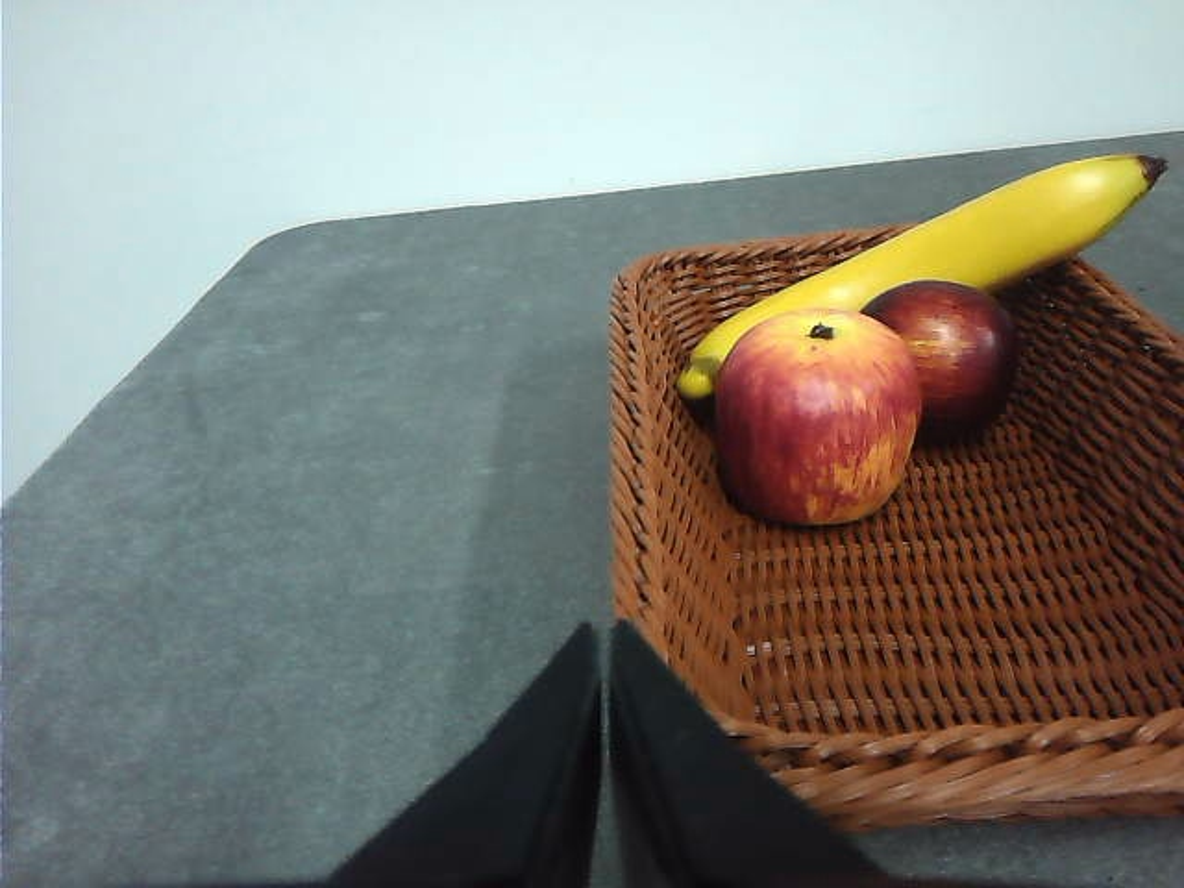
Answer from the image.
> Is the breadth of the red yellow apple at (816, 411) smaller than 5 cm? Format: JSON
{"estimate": false}
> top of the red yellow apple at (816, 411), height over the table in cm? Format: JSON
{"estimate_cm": 7.7}
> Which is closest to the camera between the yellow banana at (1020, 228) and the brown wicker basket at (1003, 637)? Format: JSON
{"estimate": "brown wicker basket"}
